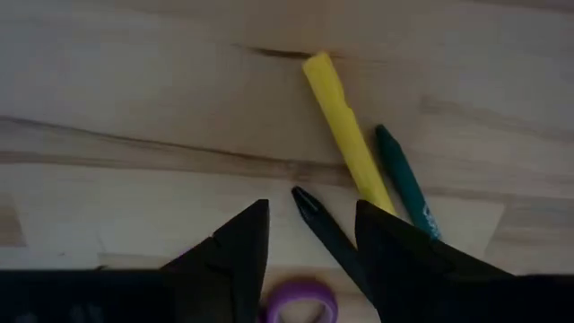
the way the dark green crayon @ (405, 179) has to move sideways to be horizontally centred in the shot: left.
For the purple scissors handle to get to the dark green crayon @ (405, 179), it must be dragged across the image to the right.
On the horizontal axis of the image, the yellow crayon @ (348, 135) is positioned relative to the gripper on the right.
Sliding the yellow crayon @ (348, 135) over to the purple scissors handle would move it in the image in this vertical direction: down.
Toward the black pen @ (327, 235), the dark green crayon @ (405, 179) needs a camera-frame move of 1.1 in left, 0.9 in down and 0.4 in forward.
